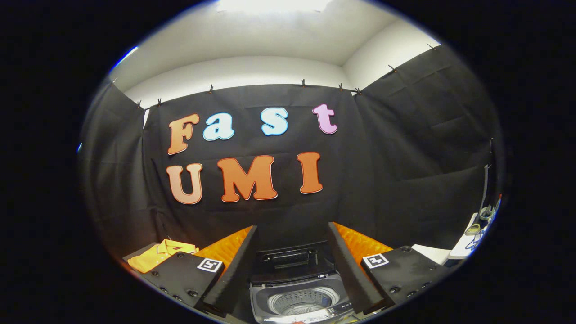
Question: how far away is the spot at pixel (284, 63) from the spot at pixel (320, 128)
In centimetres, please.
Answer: around 144.5 cm

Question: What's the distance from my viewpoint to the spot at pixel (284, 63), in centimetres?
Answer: around 156.2 cm

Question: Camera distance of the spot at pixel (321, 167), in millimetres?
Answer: around 1015 mm

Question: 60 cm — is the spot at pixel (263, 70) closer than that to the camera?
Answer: no

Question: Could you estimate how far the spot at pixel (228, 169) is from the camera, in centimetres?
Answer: around 87.0 cm

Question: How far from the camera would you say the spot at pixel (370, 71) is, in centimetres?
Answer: around 137.0 cm

